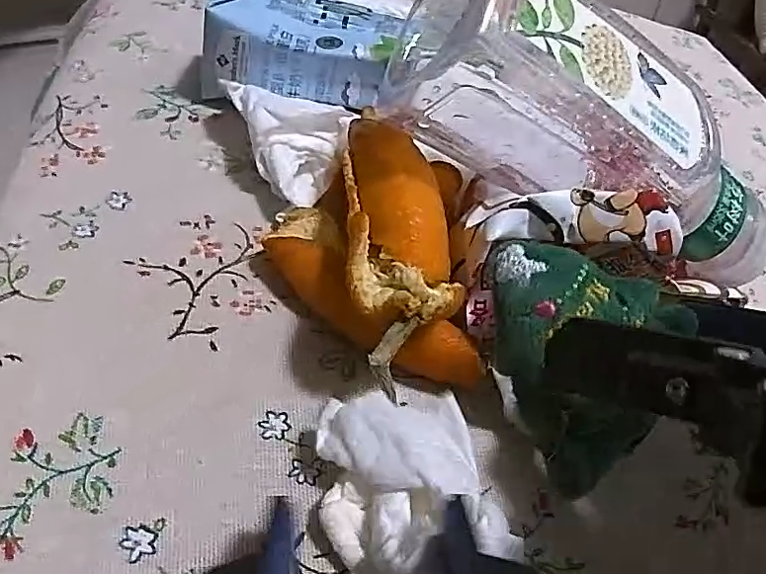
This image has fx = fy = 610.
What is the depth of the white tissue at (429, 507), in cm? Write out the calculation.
Real size ≈ 3.6 cm
Endpoints: (335, 551), (480, 484)
Size in the image = √((480 - 335)² + (551 - 484)²) = 160 px
Depth = focal length × real size / size in the image = 610 × 3.6 / 160 = 13.7 cm
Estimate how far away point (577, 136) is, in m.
0.150
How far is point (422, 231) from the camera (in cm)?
15.2
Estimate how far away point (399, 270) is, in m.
0.141
